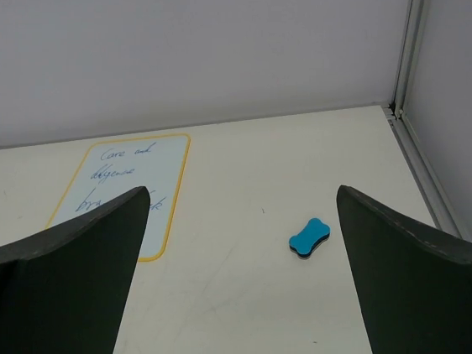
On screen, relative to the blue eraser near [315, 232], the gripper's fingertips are higher.
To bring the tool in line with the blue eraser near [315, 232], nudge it right.
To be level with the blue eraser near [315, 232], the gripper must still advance 0.170 m.
